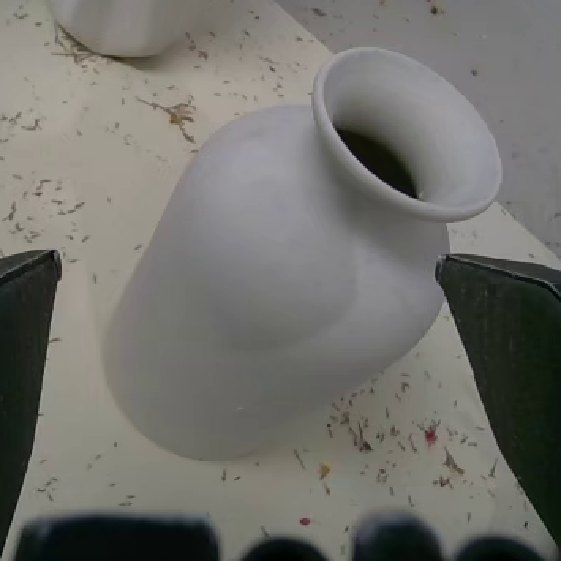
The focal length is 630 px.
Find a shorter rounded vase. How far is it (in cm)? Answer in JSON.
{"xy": [256, 286], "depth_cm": 13.7}
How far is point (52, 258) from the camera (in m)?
0.108
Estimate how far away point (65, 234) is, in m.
0.242
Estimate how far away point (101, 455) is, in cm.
20.1
